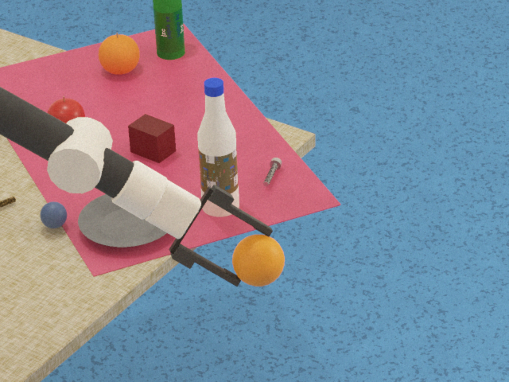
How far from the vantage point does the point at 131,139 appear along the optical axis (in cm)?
301.5

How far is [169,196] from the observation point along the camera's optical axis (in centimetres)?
249.9

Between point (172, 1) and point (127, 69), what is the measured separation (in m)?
0.145

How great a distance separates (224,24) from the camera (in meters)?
4.798

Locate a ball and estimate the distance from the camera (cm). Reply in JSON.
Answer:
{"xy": [53, 215], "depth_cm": 282.9}

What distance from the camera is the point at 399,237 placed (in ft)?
13.038

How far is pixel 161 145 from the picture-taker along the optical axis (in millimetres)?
2990

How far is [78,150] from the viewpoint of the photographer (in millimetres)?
2438

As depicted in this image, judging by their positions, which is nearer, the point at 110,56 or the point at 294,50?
the point at 110,56

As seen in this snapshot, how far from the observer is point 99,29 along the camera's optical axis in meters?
4.801

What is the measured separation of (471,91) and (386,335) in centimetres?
98.6

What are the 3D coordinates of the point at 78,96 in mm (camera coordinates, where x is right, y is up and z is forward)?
(-312, 167, 3187)

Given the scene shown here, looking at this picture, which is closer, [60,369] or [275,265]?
[275,265]

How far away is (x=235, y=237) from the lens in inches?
157.34

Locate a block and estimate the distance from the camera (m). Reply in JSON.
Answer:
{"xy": [152, 138], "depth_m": 2.981}

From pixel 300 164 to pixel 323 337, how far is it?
79.4cm

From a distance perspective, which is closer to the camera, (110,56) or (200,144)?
(200,144)

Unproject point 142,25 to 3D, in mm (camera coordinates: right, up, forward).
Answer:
(-299, 441, 4807)

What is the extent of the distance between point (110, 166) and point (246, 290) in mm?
1394
